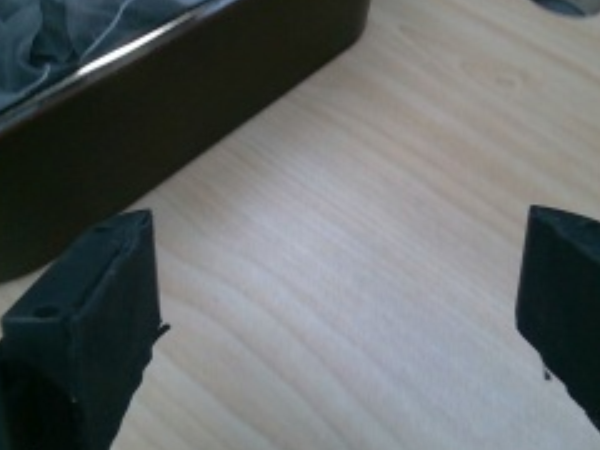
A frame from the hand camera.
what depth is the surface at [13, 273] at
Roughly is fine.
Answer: 18 centimetres
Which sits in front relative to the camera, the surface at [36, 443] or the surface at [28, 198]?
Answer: the surface at [36, 443]
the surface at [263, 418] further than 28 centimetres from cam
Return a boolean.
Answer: false
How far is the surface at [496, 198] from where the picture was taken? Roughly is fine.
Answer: 23 centimetres
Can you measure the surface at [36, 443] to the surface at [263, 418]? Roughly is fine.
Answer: 11 centimetres
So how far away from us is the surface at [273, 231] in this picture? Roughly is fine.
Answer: 21 centimetres
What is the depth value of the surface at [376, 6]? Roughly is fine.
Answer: 29 centimetres
